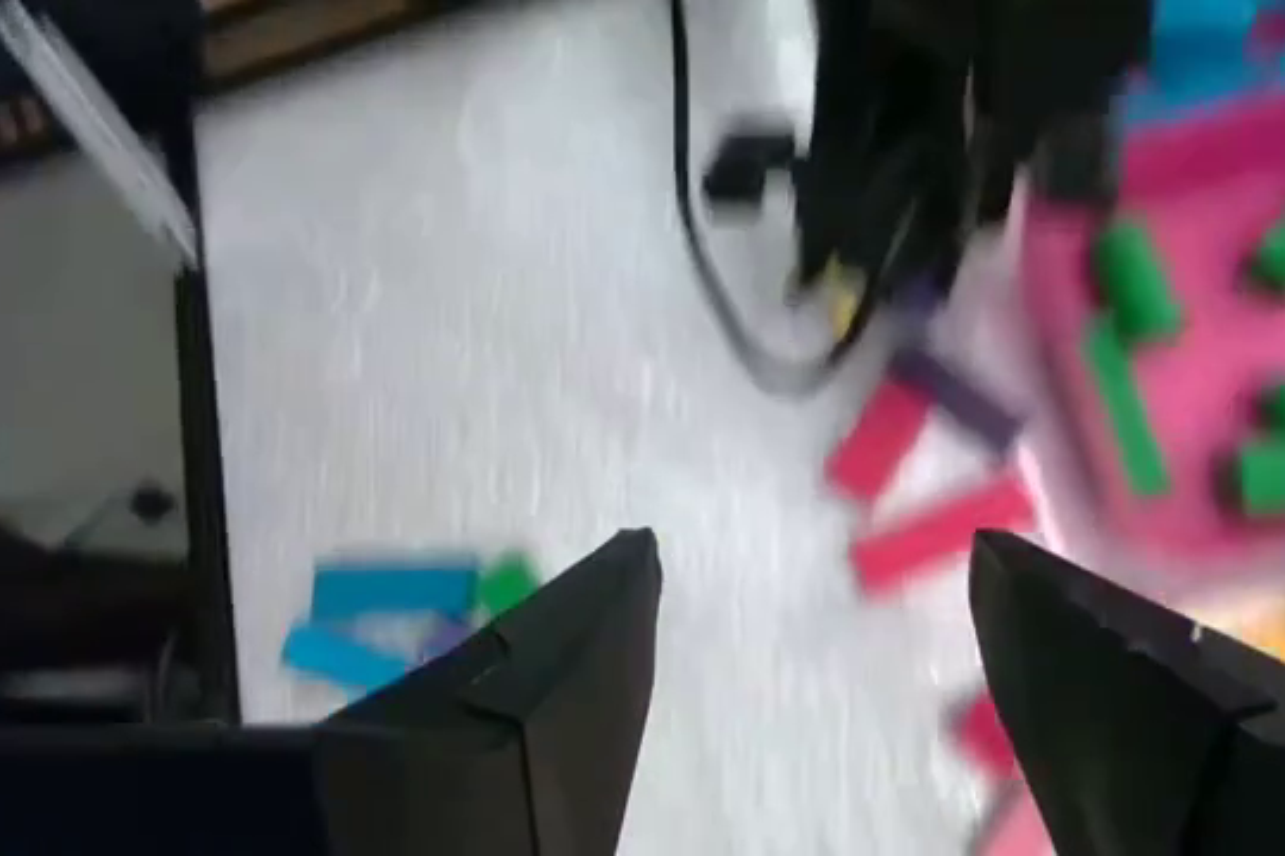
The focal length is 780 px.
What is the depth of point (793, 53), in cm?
46.5
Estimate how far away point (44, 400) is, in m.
0.492
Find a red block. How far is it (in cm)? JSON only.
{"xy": [872, 450], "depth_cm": 39.0}
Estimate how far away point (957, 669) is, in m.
0.375
